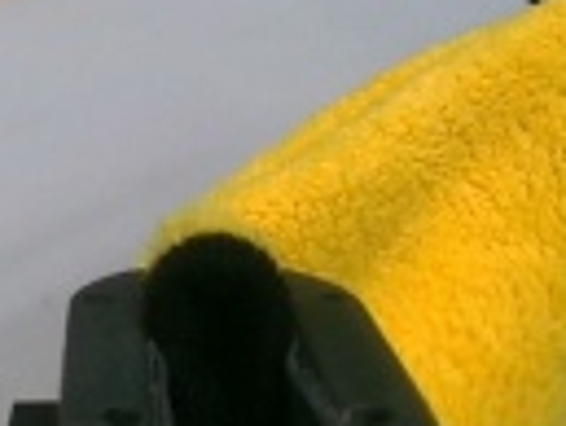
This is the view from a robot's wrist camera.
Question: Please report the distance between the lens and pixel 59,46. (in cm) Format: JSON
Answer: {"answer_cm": 42.7}

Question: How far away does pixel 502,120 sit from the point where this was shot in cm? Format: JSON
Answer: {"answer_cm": 14.8}

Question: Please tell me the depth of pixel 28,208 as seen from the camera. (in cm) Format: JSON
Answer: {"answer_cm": 33.4}

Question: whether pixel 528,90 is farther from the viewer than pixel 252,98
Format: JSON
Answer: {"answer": false}

